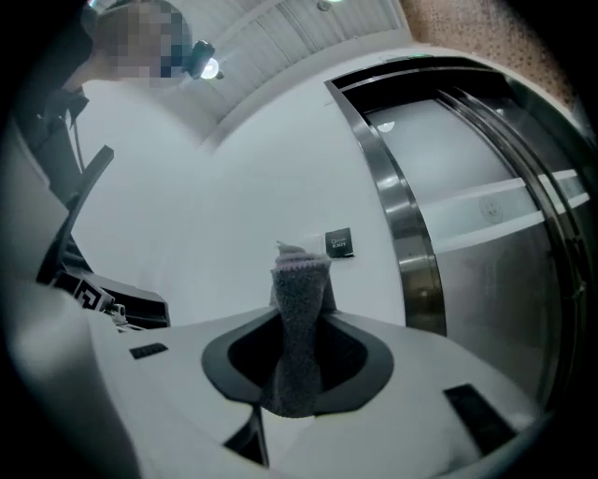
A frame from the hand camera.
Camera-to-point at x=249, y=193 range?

86.7 cm

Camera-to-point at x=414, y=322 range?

21.8 cm

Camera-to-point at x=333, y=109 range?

79.2 cm

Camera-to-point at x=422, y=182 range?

50.0 cm

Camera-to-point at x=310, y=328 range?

8.4 cm

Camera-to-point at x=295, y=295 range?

8.3 cm

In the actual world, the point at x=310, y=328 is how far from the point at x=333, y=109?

119.0 cm

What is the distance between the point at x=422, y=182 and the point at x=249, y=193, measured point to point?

96.7 cm

